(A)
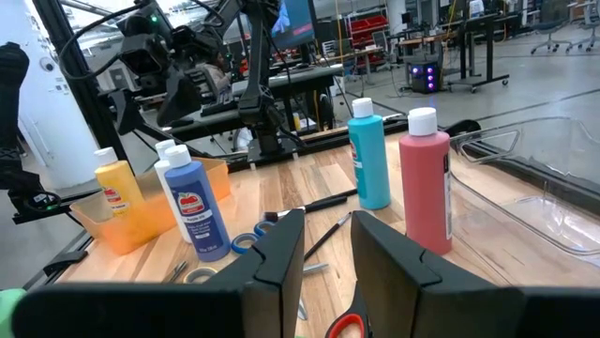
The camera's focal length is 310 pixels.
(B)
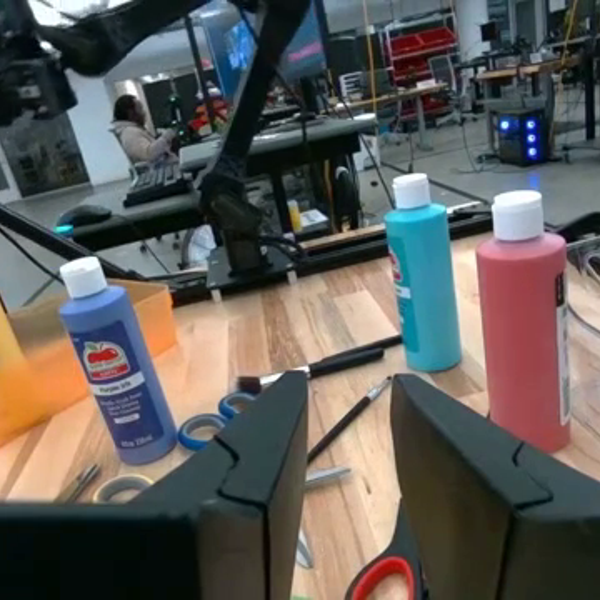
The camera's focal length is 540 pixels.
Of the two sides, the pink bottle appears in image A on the right.
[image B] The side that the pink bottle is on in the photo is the right.
